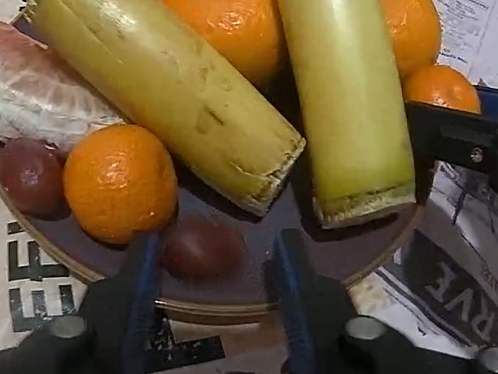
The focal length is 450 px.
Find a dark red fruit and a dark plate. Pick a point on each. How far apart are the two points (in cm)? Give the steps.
Dark red fruit: at (201, 246), depth ~ 12.6 cm
Dark plate: at (363, 257), depth ~ 14.1 cm
Offset across the image ~ 5.5 cm
Depth offset = 14.1 - 12.6 = 1.5 cm
Distance = sqrt(offset across the image**2 + depth offset**2) = sqrt(5.5**2 + 1.5**2) = 5.7 cm
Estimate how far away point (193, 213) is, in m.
0.158
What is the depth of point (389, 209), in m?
0.138
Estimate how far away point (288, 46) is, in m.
0.151
